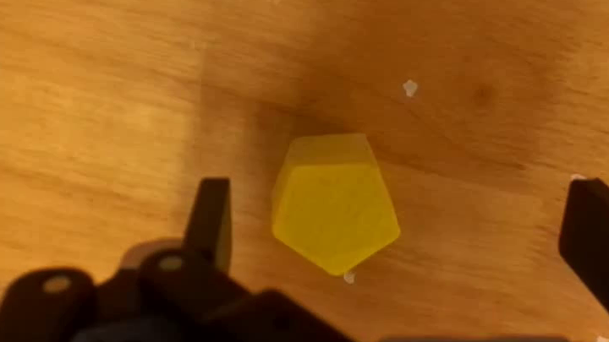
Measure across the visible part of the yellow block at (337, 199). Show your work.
Real size: about 3.6 cm
Opposite edges: (271, 225), (384, 182)
Size in the image = sqrt((384 - 271)^2 + (225 - 182)^2) = 121 px
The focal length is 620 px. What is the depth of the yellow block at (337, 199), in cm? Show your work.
Depth = focal length * real size / size in the image = 620 * 3.6 / 121 = 18.4 cm
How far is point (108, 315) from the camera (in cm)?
10.9
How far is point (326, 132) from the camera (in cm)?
21.9
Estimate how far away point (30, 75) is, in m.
0.22
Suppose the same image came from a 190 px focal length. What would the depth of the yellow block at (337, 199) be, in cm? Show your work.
Depth = focal length * real size / size in the image = 190 * 3.6 / 121 = 5.7 cm
